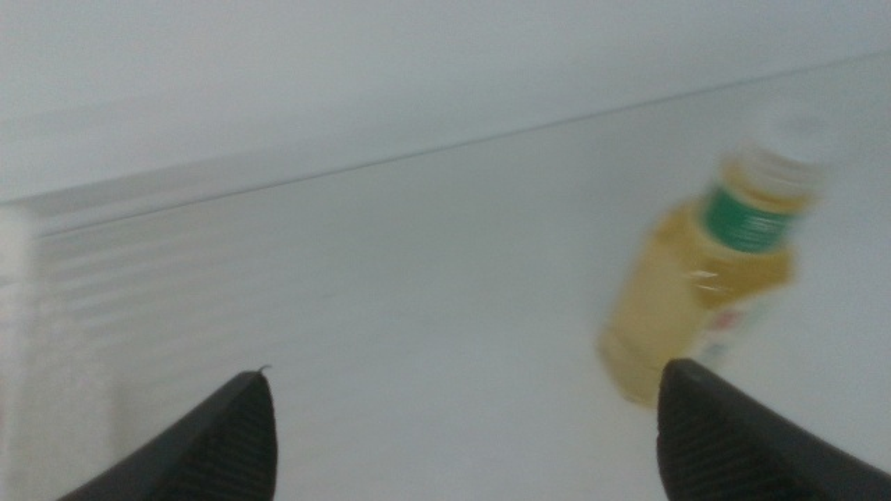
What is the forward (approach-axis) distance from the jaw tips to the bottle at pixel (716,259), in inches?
The bottle at pixel (716,259) is 6.6 inches ahead.
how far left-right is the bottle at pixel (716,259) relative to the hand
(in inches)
My estimate is 4.7 inches to the right.
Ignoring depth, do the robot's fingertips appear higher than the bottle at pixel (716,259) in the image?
No.
